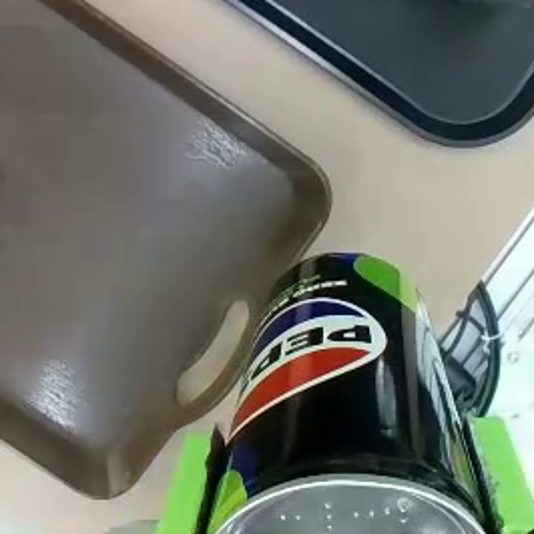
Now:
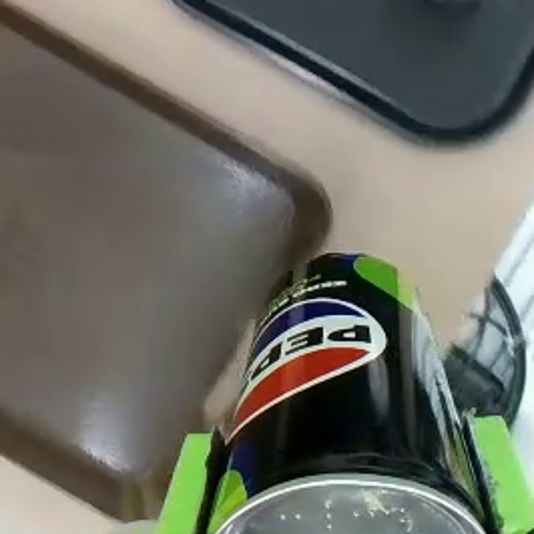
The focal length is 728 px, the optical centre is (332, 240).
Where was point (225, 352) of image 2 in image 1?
[205, 332]
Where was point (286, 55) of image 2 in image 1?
[298, 37]
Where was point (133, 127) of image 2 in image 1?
[135, 95]
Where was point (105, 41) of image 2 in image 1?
[113, 4]
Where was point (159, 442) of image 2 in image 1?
[130, 417]
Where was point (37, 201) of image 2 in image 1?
[27, 163]
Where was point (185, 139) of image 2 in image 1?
[188, 113]
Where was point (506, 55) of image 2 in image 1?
[521, 59]
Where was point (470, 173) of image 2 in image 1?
[473, 174]
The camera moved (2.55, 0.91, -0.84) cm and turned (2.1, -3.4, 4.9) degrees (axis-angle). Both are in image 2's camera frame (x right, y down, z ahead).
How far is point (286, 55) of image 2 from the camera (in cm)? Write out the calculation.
Match in image 1: (298, 37)
Lens distortion: too large to triangulate
Estimated depth ~ 44.6 cm
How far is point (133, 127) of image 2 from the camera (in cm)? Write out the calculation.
Match in image 1: (135, 95)
Lens distortion: too large to triangulate
Estimated depth ~ 45.4 cm
